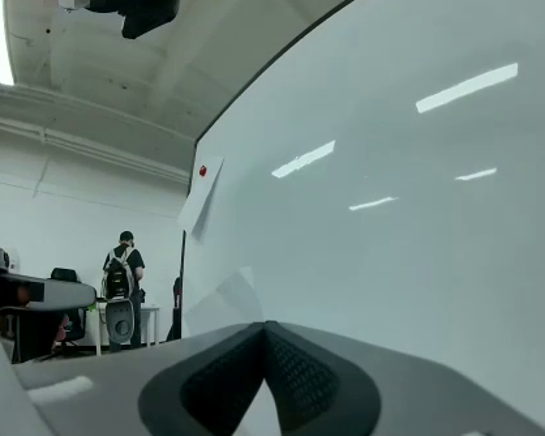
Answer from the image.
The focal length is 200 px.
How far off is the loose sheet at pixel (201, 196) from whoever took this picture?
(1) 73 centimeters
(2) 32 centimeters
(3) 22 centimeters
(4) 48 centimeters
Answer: 4
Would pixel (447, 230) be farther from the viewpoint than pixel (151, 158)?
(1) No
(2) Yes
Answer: 1
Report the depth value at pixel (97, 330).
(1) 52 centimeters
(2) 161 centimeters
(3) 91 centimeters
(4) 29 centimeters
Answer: 2
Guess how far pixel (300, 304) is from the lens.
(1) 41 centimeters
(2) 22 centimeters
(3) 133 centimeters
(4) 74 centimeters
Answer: 2
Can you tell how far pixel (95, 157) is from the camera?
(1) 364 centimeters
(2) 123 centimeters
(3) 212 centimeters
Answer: 3
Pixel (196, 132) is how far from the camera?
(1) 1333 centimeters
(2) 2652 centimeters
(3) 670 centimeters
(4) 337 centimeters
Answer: 4
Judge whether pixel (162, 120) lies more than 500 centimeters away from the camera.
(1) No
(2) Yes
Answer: 1
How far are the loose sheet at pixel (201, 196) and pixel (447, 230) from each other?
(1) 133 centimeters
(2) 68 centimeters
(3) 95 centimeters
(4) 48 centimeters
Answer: 4
